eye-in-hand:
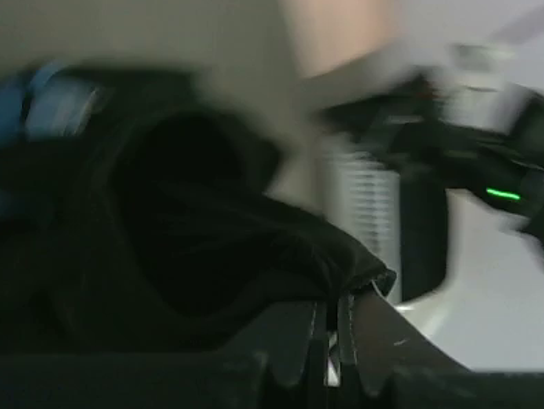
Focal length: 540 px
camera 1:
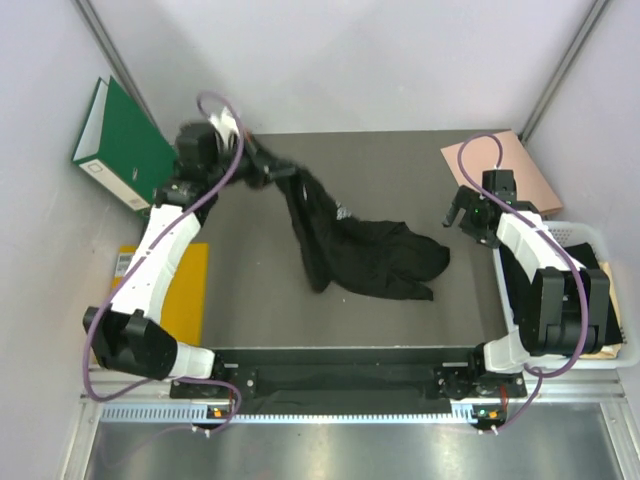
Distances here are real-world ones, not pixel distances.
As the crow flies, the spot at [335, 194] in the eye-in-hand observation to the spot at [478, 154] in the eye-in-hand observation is two hundred fifty-seven millimetres.
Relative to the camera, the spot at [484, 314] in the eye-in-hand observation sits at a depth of eight hundred sixty-seven millimetres.
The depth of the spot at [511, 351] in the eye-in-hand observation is eight hundred fifty millimetres.
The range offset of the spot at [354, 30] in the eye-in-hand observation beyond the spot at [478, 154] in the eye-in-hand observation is three hundred three millimetres.
